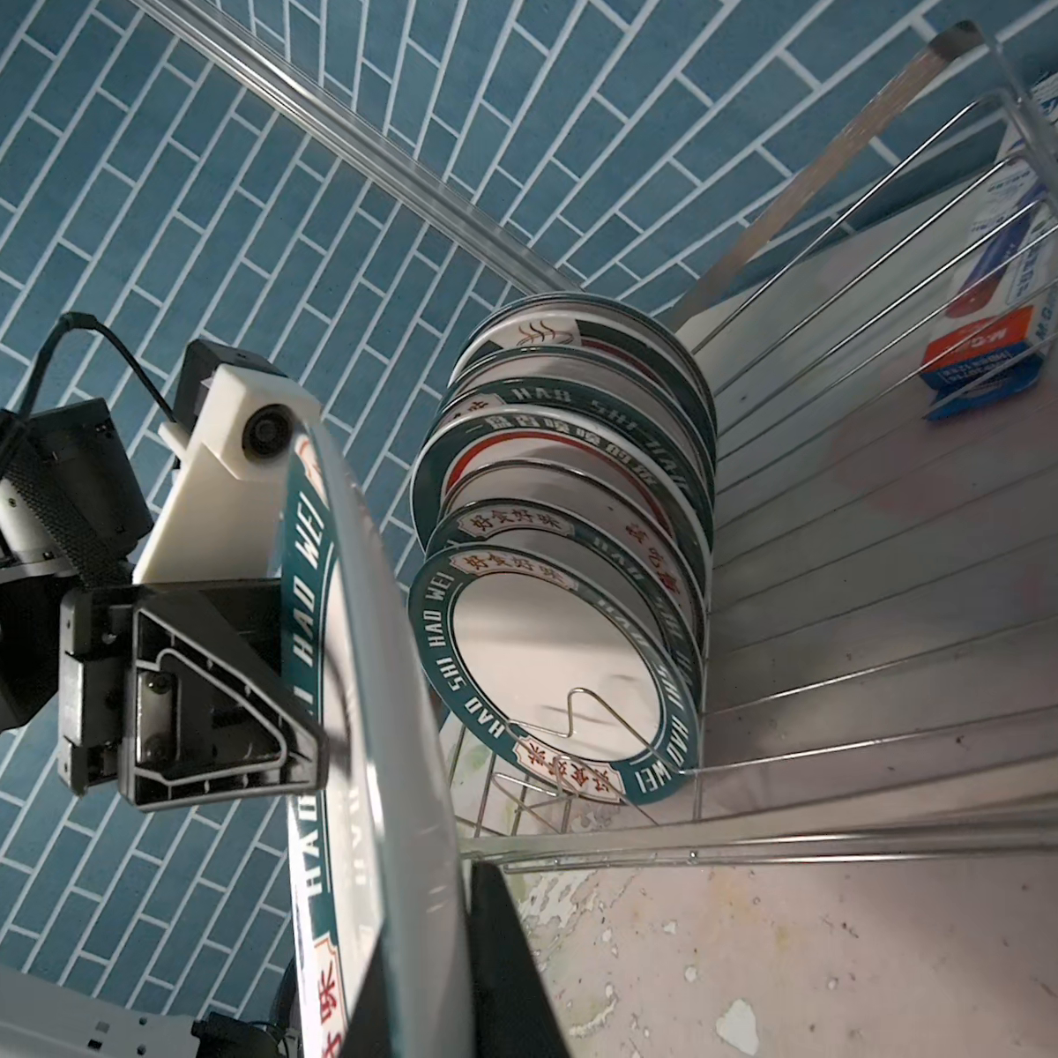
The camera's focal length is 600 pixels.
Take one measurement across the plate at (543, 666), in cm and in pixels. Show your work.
Real span ≈ 17.6 cm
Opposite edges: (429, 555), (671, 791)
Apparent span = √((671 - 429)² + (791 - 555)²) = 338 px
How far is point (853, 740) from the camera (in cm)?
26.9
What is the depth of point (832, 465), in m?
0.36
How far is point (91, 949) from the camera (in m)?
0.69
